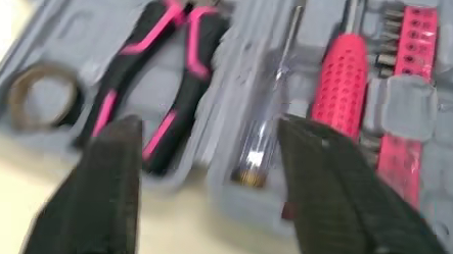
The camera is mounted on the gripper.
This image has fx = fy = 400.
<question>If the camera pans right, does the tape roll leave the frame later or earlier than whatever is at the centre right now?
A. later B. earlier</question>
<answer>B</answer>
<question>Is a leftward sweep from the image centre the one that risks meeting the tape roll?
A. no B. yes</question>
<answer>B</answer>
